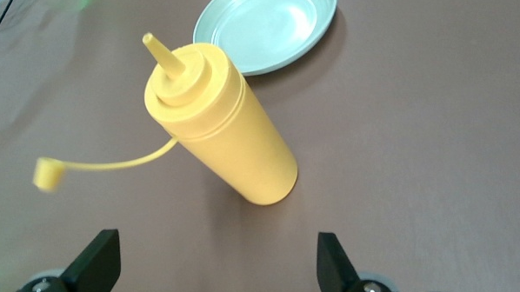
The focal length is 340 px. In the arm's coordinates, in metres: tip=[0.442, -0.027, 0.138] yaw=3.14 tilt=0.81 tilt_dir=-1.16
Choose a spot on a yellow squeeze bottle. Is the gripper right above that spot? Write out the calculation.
Yellow squeeze bottle: pixel (200, 98)
Spot straight below the gripper: (300, 283)
Gap right in the picture ≈ -0.007 m
Gap up in the picture ≈ 0.077 m
Picture right, in the arm's axes = (cos(yaw), sin(yaw)) = (cos(3.14), sin(3.14)) = (-1.000, 0.002)
Picture up, in the arm's axes = (-sin(yaw), cos(yaw)) = (-0.002, -1.000)
Move = gap right · picture right + gap up · picture up = -0.007 · (-1.000, 0.002) + 0.077 · (-0.002, -1.000) = (0.007, -0.077) m
Goal = tip + move = (0.442, -0.027) + (0.007, -0.077) = (0.449, -0.104) m
Distance to move = √(0.007² + (-0.077)²) = 0.077 m
Lined up (within 0.02 m)? 0.077 ≥ 0.02, so no
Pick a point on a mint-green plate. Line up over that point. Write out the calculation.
Mint-green plate: pixel (268, 18)
Spot straight below the gripper: (300, 283)
Gap right in the picture ≈ -0.006 m
Gap up in the picture ≈ 0.327 m
Picture right, in the arm's axes = (cos(yaw), sin(yaw)) = (cos(3.14), sin(3.14)) = (-1.000, 0.002)
Picture up, in the arm's axes = (-sin(yaw), cos(yaw)) = (-0.002, -1.000)
Move = gap right · picture right + gap up · picture up = -0.006 · (-1.000, 0.002) + 0.327 · (-0.002, -1.000) = (0.005, -0.327) m
Goal = tip + move = (0.442, -0.027) + (0.005, -0.327) = (0.447, -0.354) m
Distance to move = √(0.005² + (-0.327)²) = 0.327 m
Already lined up (within 0.02 m)? 0.327 ≥ 0.02, so no
